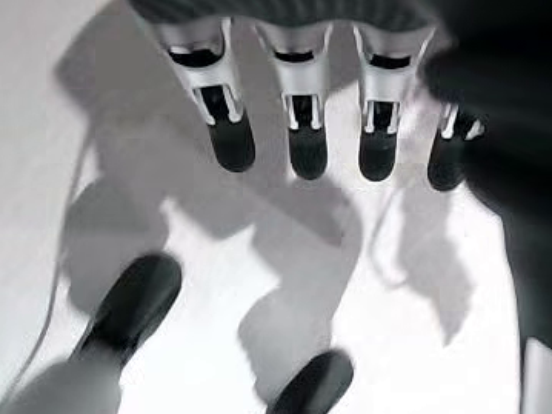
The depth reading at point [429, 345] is 0.630 m.
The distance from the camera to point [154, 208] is 0.594 m.
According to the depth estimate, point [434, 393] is 0.624 m from the camera.
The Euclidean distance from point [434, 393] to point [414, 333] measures 0.095 m.
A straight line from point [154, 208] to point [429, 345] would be 0.408 m long.
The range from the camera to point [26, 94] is 0.584 m.
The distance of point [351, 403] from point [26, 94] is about 0.525 m.
